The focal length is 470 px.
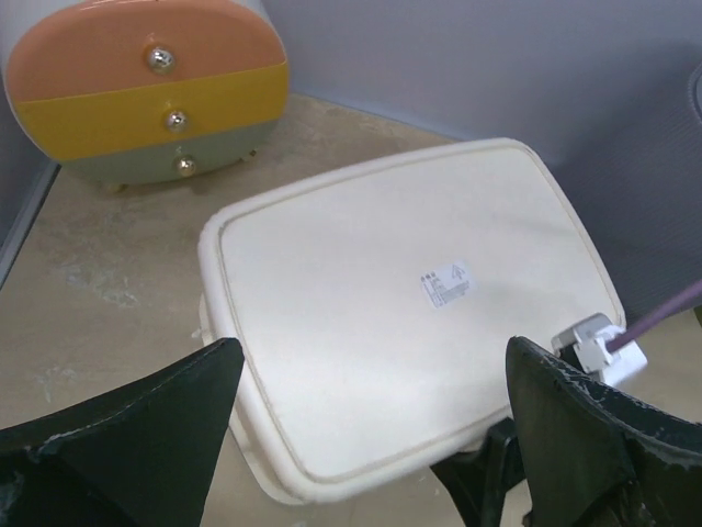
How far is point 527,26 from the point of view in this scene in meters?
0.526

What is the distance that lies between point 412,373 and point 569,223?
200 millimetres

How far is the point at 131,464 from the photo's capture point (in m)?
0.089

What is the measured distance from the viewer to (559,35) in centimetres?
52.7

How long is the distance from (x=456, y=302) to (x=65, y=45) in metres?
0.341

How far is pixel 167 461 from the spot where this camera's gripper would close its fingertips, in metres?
0.067

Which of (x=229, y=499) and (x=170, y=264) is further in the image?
(x=170, y=264)

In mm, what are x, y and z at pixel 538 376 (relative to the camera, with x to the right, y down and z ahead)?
(46, 27, 111)

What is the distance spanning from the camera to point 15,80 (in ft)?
1.228

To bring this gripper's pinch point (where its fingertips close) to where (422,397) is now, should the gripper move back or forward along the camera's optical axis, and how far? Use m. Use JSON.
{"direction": "forward", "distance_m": 0.176}

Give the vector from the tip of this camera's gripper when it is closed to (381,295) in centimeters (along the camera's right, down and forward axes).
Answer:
(1.5, -0.1, 20.2)

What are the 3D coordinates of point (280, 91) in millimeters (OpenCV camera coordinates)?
(-70, -173, 487)

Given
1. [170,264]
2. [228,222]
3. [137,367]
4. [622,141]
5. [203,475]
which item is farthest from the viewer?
[170,264]

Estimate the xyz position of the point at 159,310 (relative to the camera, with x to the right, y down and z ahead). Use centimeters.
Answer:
(-20.3, 5.0, 52.6)

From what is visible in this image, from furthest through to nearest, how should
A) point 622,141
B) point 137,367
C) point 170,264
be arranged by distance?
point 170,264 > point 137,367 > point 622,141

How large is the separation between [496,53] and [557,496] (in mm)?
575

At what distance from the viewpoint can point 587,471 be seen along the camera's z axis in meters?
0.082

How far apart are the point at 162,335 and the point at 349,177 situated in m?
0.278

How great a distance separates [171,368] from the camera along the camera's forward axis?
0.117 meters

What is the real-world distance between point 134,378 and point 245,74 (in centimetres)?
31.8

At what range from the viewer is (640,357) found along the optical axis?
0.291 m

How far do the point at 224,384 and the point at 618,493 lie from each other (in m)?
0.101

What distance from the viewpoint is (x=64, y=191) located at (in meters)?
0.552

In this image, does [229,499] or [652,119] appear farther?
[229,499]

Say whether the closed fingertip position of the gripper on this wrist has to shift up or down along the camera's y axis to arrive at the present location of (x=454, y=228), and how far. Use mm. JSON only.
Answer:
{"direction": "up", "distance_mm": 54}

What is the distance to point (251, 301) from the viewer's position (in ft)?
1.095
